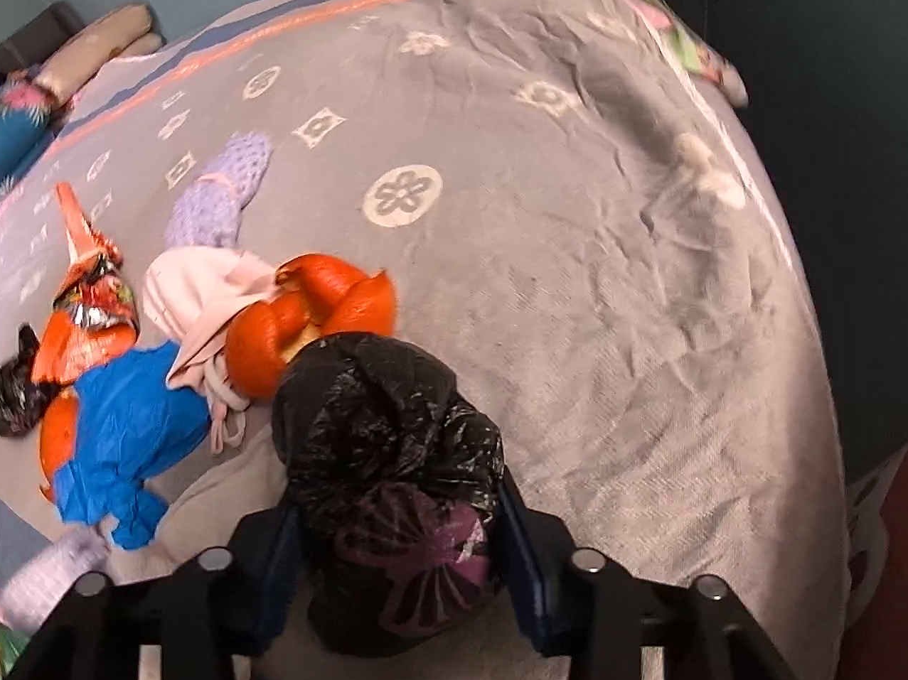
Sliding the black plastic bag located at (394, 472) over to the orange peel would move it in the image in this vertical direction: up.
Distance to the camera of the orange peel, compared with the black plastic bag located at (394, 472): farther.
The direction the orange peel must move sideways to be horizontally centred in the image is right.
